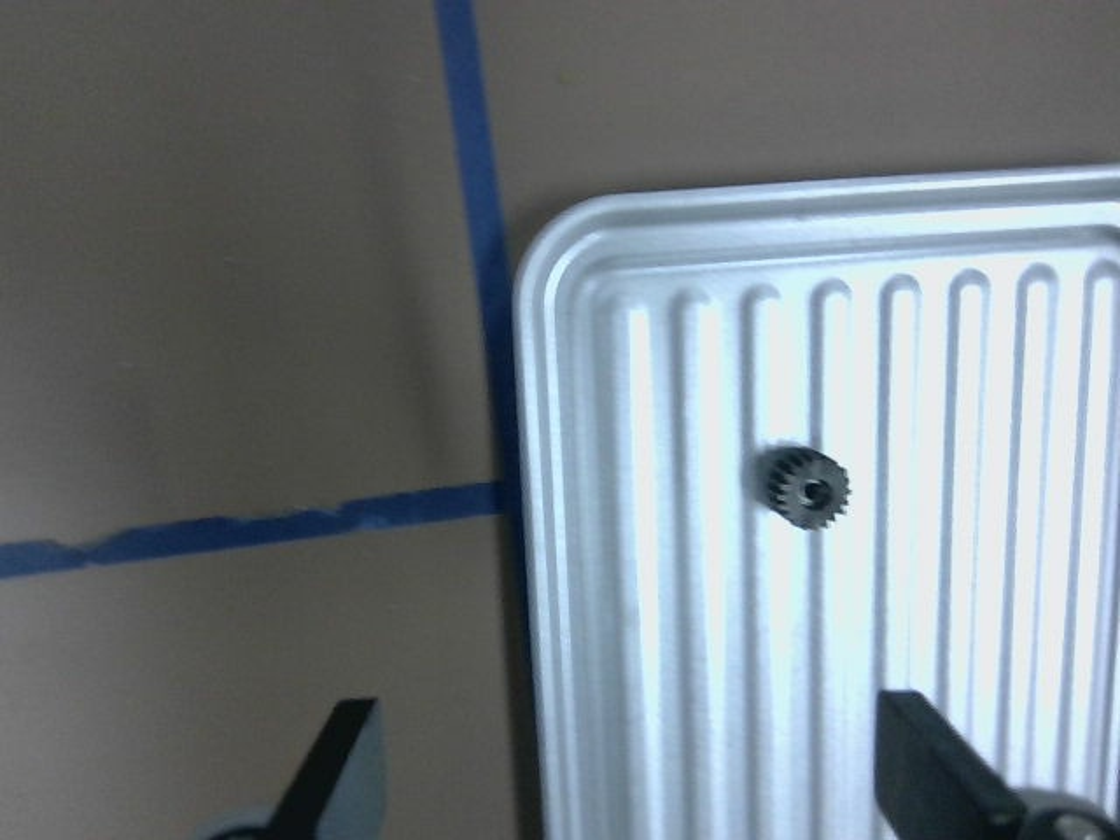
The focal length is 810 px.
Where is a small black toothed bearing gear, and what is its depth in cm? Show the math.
Pixel: (807, 482)
Opposite edges: (765, 488), (847, 488)
Size in pixels = 847 − 765 = 82 px
Physical size ≈ 2.2 cm
Depth = focal length × physical size / size in pixels = 810 × 2.2 / 82 = 21.7 cm
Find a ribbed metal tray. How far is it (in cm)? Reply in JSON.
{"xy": [912, 328], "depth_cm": 23.1}
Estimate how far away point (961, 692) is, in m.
0.250
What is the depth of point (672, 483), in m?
0.234
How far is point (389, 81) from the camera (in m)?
0.214
